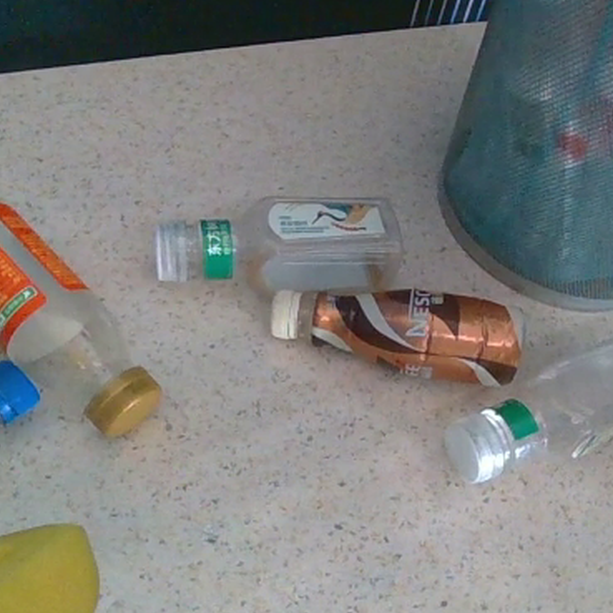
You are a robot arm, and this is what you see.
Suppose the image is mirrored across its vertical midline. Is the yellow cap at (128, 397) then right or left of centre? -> Right.
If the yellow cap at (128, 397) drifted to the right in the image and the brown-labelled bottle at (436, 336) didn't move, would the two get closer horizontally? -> Yes.
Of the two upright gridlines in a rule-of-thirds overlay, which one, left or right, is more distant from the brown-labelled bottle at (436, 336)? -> Left.
